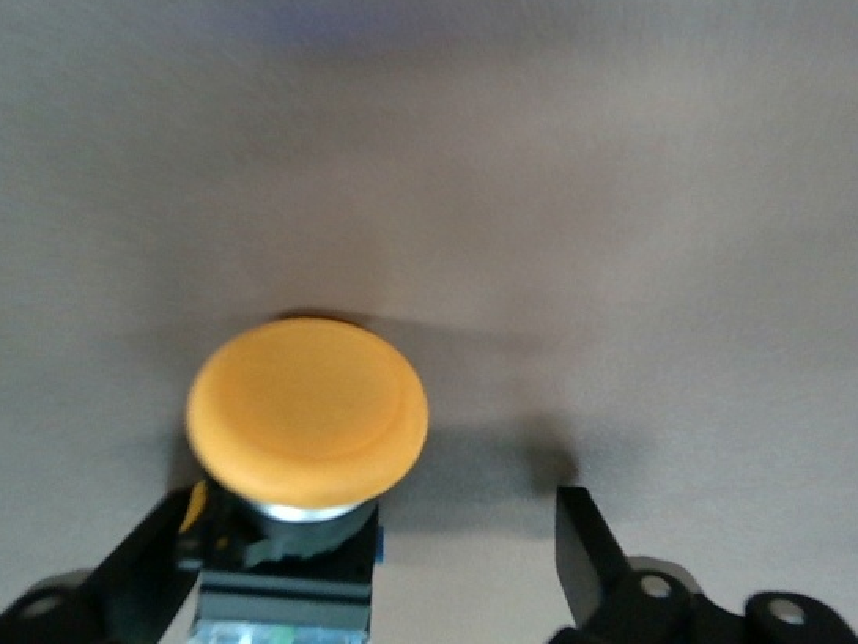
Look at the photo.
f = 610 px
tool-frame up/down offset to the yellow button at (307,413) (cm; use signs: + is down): -5
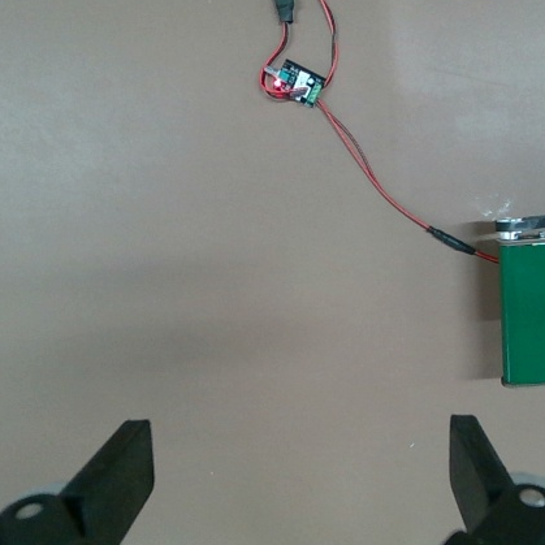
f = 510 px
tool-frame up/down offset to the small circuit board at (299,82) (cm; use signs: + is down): -20
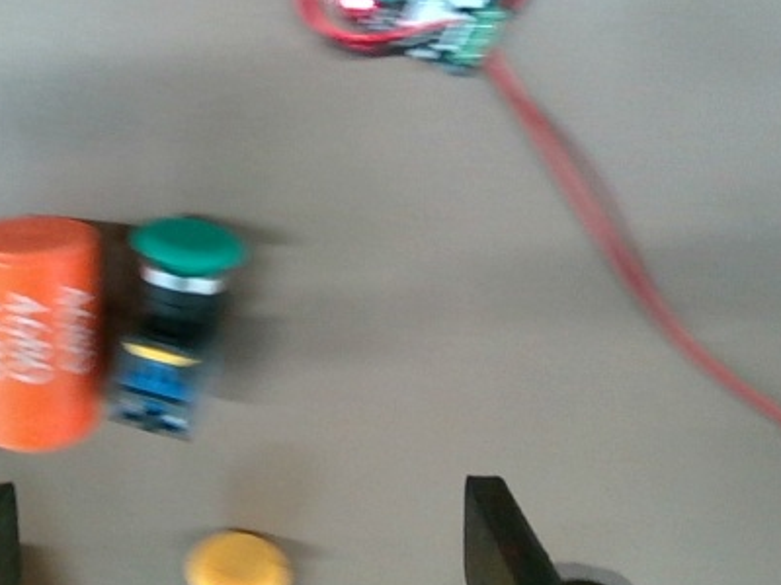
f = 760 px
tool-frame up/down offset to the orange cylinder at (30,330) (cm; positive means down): -1
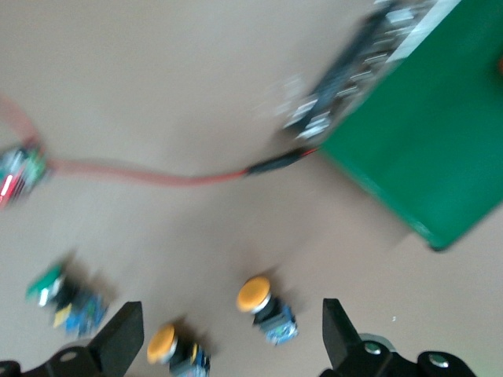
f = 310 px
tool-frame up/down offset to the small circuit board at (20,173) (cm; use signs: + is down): -7
